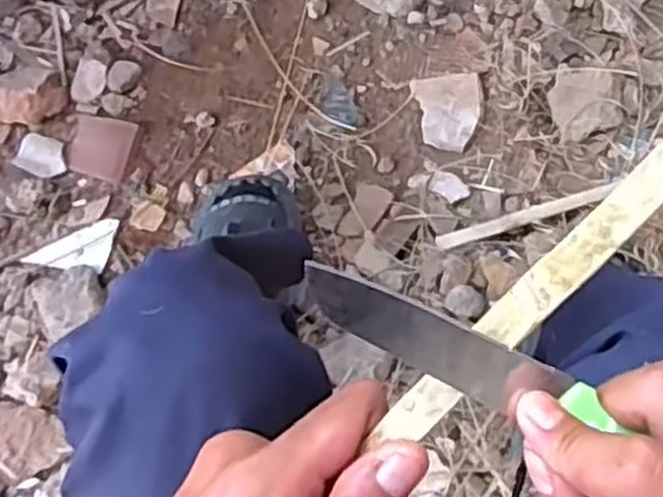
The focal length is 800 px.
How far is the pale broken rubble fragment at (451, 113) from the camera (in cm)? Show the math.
Edge pixels: (448, 72), (448, 153)
True span ≈ 10.9 cm
Span in pixels = 153 − 72 = 81 px
Distance from the camera = focal length × true span / span in pixels = 800 × 10.9 / 81 = 107.7 cm
